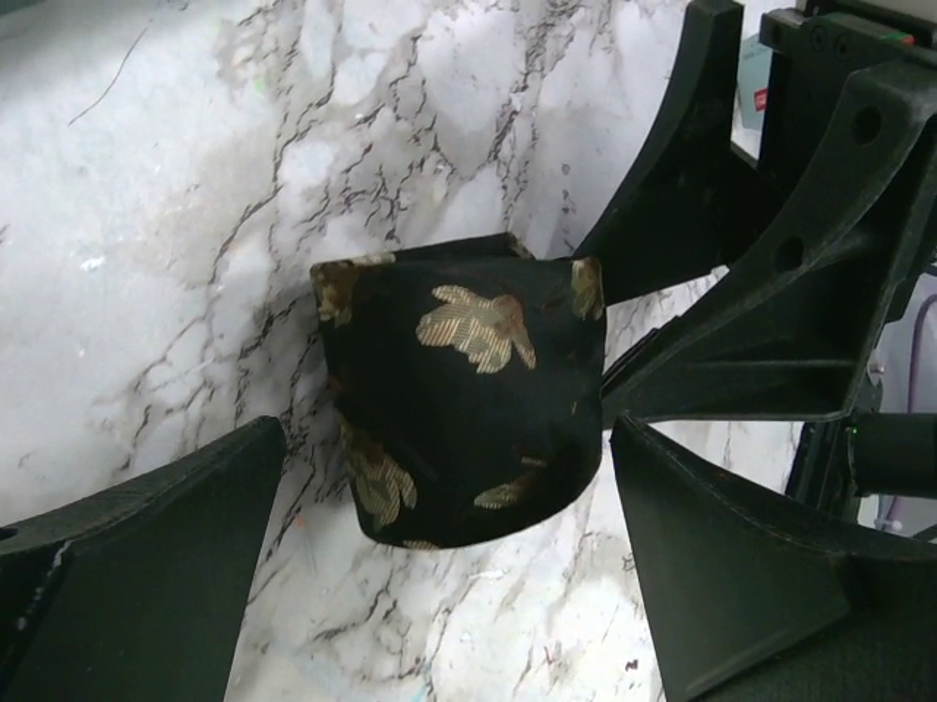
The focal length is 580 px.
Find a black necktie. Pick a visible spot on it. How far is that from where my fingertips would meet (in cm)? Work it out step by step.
Where the fingertips would meet: pixel (447, 430), depth ≈ 14.9 cm
Black necktie: pixel (461, 395), depth ≈ 13.3 cm
Ahead = object depth − fingertip depth = 13.3 − 14.9 = -1.6 cm
Right of the fingertips ≈ 0.4 cm
Down from the fingertips ≈ -1.0 cm
Total distance = √(ahead² + right² + down²) = √((-1.6)² + 0.4² + (-1.0)²) = 1.9 cm
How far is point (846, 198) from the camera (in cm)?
13.2
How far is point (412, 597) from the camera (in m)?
0.193
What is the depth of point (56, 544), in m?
0.071
